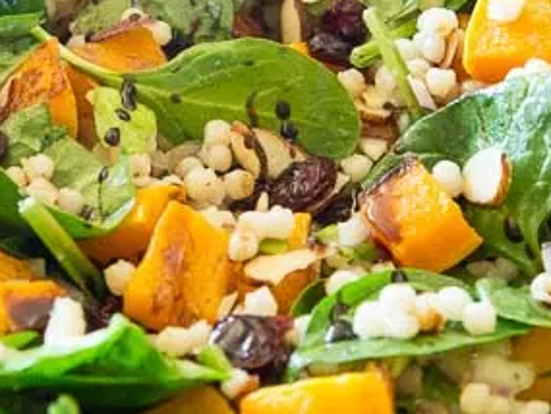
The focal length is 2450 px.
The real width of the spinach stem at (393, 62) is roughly 3 millimetres.
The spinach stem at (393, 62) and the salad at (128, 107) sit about 47 millimetres from each other.
